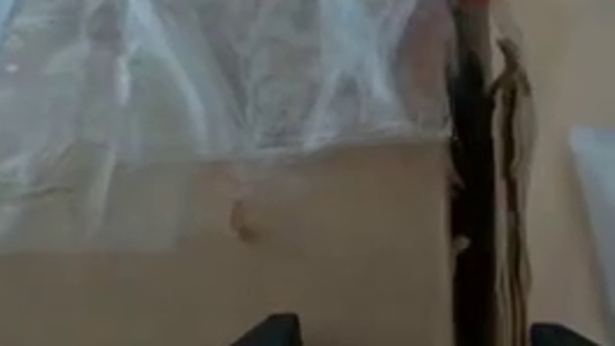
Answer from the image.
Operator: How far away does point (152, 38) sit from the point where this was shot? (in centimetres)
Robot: 13.9 centimetres
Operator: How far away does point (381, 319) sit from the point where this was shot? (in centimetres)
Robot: 11.2 centimetres
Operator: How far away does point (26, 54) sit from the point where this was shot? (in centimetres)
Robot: 14.2 centimetres
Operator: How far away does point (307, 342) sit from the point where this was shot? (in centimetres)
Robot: 11.1 centimetres
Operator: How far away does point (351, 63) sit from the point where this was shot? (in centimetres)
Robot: 13.1 centimetres
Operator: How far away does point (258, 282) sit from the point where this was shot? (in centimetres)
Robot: 11.7 centimetres
